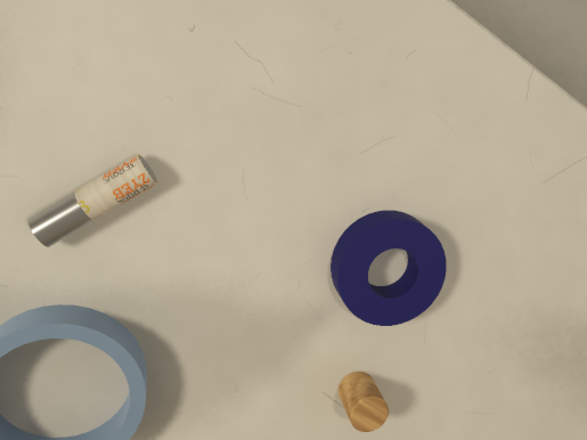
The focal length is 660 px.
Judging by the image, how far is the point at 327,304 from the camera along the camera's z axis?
412 mm

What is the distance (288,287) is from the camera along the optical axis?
0.404 meters

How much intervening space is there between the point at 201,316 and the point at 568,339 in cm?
25.8

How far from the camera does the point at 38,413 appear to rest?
39.9 cm

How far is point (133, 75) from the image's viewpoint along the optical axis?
35.3cm

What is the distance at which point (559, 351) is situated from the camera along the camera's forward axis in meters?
0.456

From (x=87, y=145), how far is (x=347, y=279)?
6.35 inches

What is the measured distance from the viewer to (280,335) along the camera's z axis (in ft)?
1.354

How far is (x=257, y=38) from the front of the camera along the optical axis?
358mm

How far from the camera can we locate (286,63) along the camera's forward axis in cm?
36.4

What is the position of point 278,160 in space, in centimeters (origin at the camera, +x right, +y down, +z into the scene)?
(-0.8, -3.4, 38.0)

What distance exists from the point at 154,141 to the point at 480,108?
0.632 ft

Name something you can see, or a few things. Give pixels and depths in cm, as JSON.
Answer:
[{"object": "battery", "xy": [91, 201], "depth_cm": 35.0}, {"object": "cylinder", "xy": [363, 401], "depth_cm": 39.9}]

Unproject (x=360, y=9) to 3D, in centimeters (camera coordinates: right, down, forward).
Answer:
(3.7, -11.7, 36.2)
